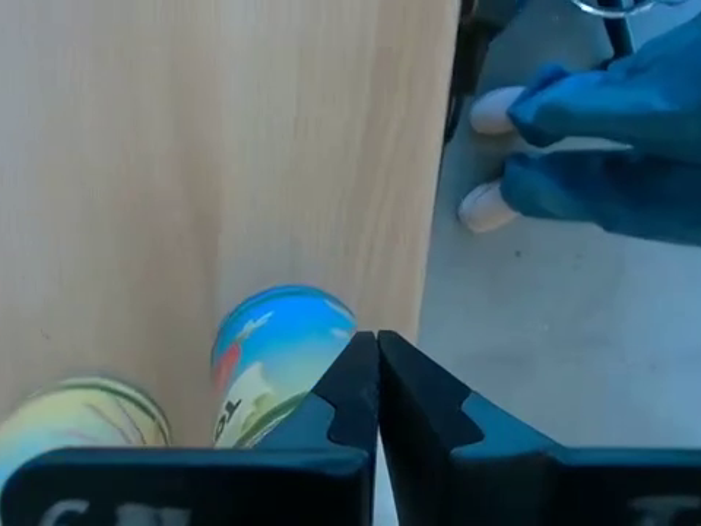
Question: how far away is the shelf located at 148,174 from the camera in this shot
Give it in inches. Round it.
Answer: Somewhere near 7 in.

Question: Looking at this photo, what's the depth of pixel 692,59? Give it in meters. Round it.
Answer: Looks like 0.67 m.

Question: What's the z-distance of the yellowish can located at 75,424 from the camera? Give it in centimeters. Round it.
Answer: I'd say 15 cm.

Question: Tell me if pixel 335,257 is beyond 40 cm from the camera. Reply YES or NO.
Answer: NO

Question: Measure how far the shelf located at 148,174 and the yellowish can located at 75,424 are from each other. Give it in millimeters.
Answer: Roughly 92 mm in a straight line.

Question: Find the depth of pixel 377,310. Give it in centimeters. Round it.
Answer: Pixel 377,310 sits about 21 cm away.

